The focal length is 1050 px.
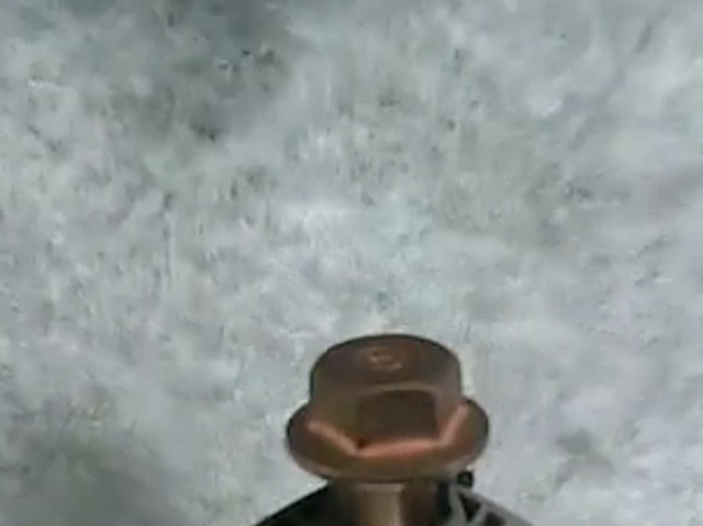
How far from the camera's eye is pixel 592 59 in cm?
15.5

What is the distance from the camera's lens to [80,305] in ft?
0.622

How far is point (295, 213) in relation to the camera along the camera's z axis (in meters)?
0.174

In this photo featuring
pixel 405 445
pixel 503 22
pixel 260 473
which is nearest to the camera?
pixel 405 445

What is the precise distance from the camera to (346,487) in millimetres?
114

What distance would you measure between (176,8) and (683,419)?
110 millimetres

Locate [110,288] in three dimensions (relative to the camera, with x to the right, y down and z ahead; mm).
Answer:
(-42, 5, 187)

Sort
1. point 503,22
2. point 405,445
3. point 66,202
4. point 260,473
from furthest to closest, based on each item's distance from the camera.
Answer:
1. point 260,473
2. point 66,202
3. point 503,22
4. point 405,445

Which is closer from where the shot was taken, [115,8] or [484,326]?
[115,8]

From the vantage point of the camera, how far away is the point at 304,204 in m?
0.173

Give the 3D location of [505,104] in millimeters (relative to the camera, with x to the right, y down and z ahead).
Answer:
(23, -24, 160)

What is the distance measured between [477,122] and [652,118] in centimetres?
2.6

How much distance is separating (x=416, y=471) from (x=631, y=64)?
76 mm

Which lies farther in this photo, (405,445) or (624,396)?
(624,396)

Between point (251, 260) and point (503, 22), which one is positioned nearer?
point (503, 22)

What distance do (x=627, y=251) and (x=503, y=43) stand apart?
0.040m

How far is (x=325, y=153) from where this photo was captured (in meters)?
0.168

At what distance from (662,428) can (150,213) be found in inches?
3.85

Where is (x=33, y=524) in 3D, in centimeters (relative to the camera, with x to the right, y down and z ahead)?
(-6.7, 5.5, 22.2)

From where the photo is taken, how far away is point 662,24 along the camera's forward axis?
151 millimetres

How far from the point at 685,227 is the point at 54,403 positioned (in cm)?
12.0

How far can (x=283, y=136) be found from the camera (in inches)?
6.58

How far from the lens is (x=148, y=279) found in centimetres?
18.5
